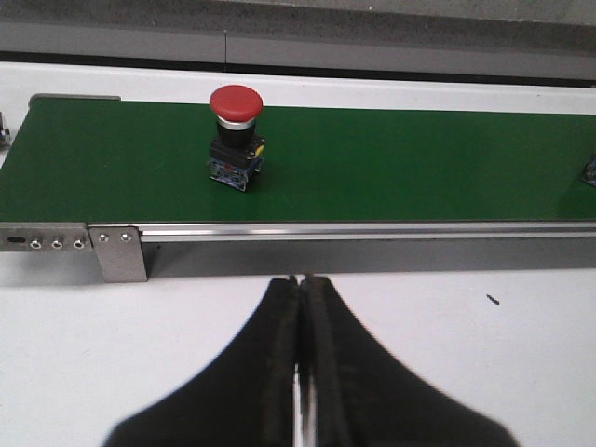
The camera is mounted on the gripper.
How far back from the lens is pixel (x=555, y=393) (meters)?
About 0.351 meters.
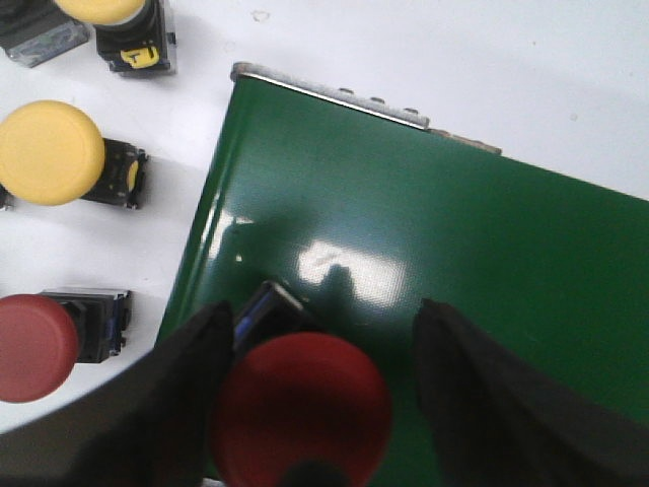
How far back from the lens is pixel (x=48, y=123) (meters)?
About 0.180 meters.
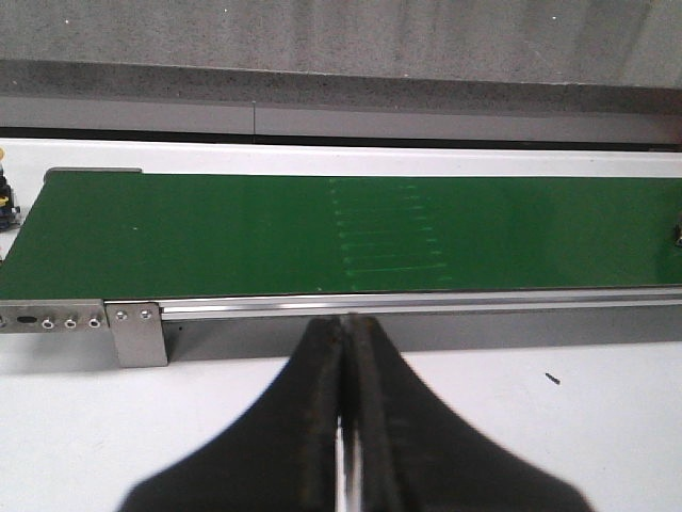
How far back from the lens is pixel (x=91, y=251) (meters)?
About 0.381 meters.
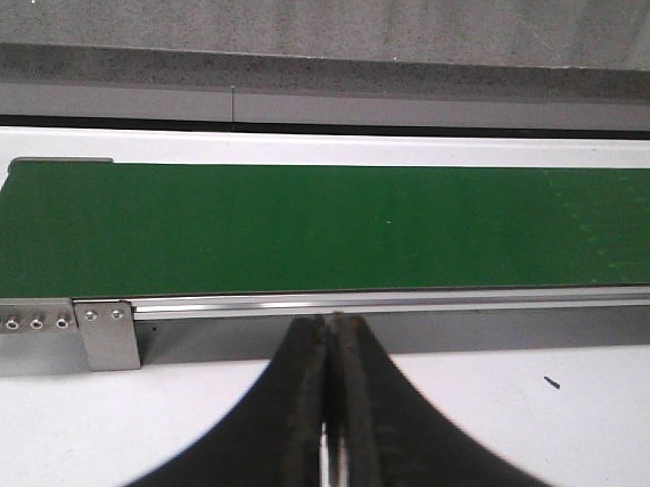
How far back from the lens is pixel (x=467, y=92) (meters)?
About 0.634 meters.
